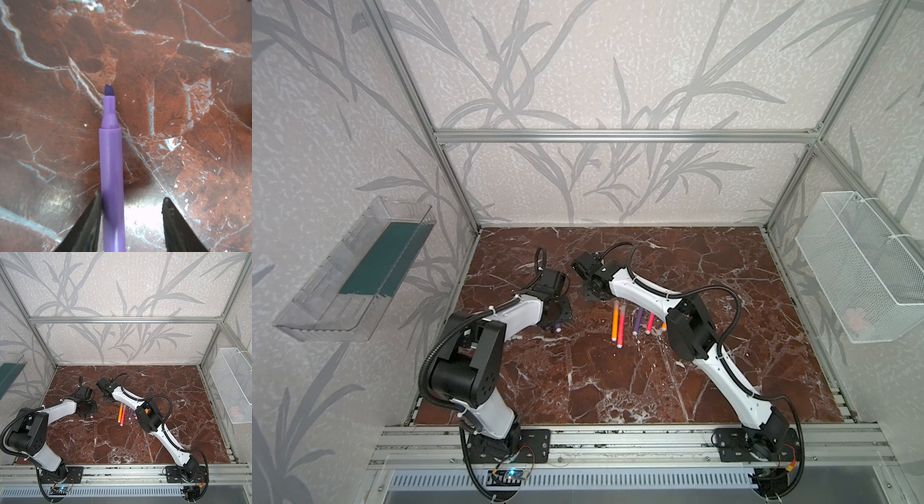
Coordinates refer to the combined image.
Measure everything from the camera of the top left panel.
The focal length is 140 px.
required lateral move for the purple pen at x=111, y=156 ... Left
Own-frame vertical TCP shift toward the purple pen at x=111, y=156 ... Up
